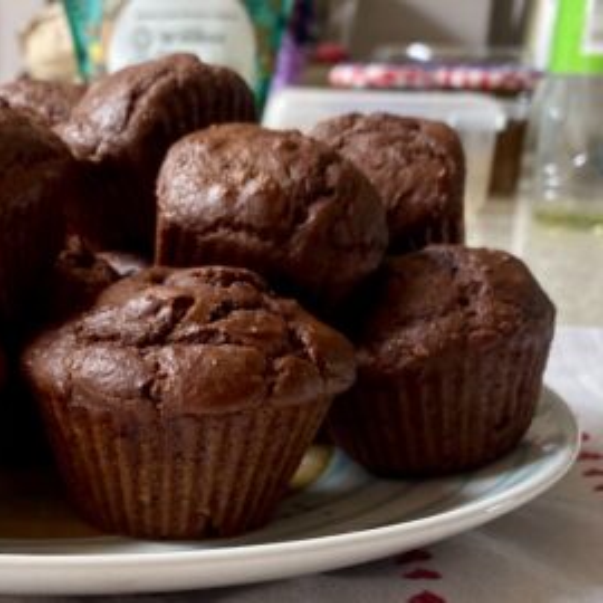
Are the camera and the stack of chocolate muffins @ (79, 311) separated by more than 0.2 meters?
Yes
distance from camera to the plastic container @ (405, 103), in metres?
0.807 meters
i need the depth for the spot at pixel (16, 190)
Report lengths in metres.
0.424 meters
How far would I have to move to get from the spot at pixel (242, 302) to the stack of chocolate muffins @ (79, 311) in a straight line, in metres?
0.039 meters
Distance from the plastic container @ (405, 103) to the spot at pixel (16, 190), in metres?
0.421 meters
